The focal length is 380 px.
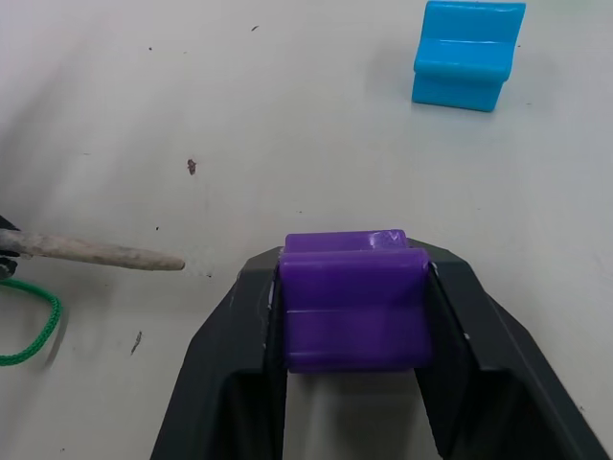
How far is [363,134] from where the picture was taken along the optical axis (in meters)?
0.136

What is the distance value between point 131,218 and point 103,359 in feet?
0.157

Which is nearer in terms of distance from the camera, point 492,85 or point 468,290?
point 468,290

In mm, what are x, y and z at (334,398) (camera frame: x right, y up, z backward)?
(7, -41, -89)

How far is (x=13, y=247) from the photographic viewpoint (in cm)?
8.2

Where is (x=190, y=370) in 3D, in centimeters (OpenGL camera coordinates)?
(-1.9, -2.3, -6.1)

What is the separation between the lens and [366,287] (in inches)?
2.98

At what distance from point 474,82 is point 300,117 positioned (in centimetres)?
6.2

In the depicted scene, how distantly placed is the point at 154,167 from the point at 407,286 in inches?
4.25

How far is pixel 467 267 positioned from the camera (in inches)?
2.94

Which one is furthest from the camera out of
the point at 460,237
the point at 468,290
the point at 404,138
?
the point at 404,138

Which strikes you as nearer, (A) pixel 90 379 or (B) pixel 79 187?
(A) pixel 90 379

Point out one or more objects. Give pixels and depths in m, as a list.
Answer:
- purple block (351, 298): 0.077 m

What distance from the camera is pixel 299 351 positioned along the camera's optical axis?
0.076 metres

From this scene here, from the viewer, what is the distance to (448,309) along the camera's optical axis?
66 millimetres

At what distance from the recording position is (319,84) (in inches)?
6.05

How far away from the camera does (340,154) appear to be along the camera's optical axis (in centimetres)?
13.2

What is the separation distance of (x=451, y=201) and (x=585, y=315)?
0.045 meters
